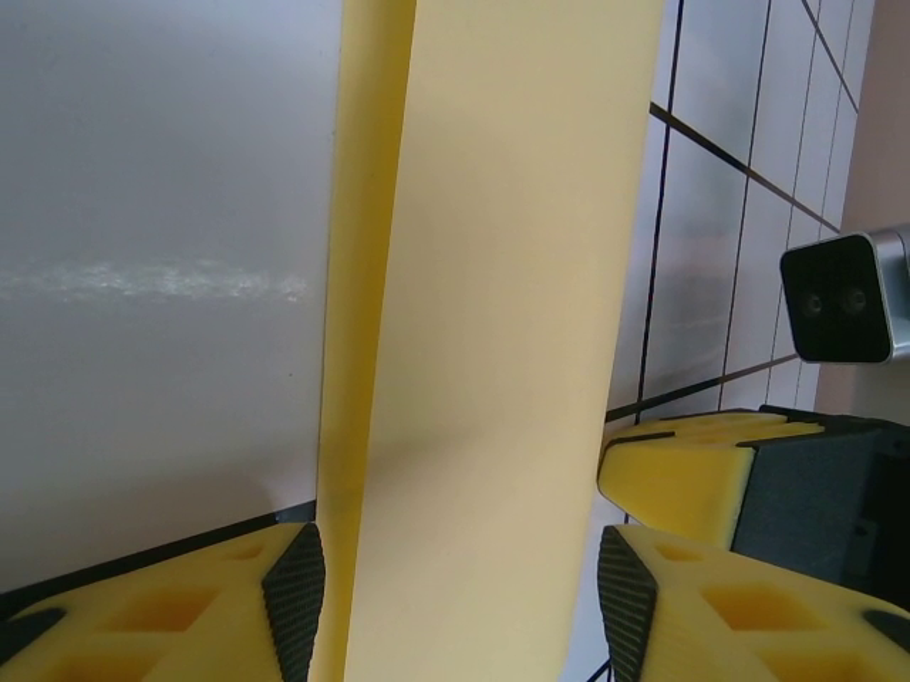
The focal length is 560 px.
Fingertips to the strip located at column 484, row 327: how far, in inches?
1.7

